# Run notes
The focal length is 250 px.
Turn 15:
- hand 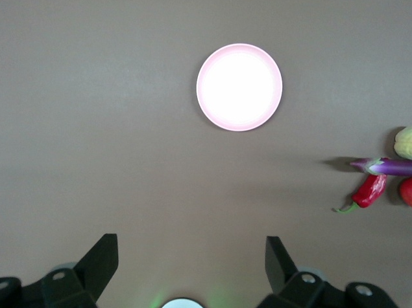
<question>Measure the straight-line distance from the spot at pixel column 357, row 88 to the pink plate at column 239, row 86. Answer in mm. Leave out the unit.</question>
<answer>282</answer>
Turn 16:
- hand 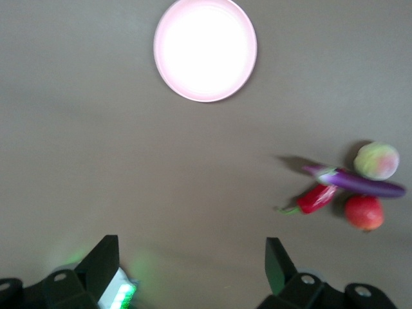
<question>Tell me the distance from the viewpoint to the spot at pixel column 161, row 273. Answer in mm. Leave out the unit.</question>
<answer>685</answer>
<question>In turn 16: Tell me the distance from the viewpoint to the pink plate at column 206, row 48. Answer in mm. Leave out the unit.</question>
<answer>500</answer>
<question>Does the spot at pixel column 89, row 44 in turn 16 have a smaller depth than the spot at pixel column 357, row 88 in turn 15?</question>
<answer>yes</answer>
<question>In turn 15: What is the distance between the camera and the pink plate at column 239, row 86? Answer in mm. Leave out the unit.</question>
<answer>597</answer>
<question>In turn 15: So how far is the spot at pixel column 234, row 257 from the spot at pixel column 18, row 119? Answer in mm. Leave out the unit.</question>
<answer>669</answer>
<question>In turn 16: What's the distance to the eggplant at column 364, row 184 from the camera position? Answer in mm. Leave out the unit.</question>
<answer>524</answer>
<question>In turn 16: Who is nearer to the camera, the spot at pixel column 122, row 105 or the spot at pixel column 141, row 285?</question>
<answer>spot at pixel column 122, row 105</answer>
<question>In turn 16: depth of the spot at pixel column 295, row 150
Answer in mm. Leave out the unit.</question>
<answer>568</answer>
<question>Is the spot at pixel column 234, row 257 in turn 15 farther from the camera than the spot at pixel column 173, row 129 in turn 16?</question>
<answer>yes</answer>
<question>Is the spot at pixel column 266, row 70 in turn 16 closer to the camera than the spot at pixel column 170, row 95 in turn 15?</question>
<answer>yes</answer>
